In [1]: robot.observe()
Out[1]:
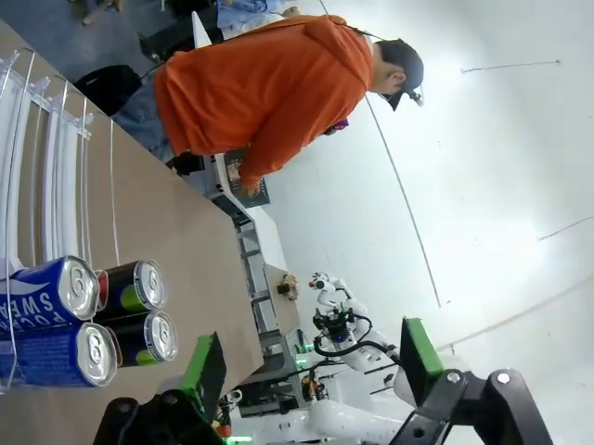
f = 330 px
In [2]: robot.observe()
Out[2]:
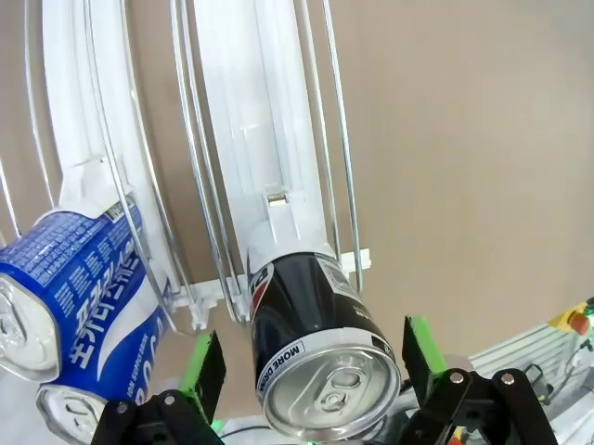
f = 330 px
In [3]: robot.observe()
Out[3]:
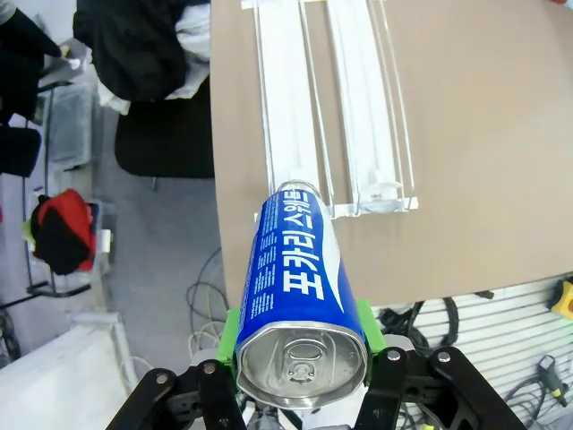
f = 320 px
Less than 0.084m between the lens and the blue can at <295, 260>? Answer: Nope
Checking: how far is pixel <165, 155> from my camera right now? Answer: About 1.0m
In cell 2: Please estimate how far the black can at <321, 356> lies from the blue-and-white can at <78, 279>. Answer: About 0.1m
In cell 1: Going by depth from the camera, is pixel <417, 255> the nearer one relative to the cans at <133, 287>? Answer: Nope
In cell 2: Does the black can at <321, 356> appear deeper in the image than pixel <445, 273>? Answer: Nope
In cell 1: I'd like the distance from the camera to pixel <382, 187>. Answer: About 4.5m
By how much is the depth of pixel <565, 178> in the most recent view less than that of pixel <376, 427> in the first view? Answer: 0.4m
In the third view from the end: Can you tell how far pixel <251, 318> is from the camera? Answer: About 1.3m
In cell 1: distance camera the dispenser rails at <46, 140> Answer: About 0.4m
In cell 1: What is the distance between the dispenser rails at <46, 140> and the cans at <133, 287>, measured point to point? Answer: About 0.3m
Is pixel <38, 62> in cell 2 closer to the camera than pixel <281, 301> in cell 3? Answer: Nope
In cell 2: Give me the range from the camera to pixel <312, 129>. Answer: About 0.2m
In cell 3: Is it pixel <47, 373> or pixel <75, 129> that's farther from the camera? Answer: Pixel <75, 129>
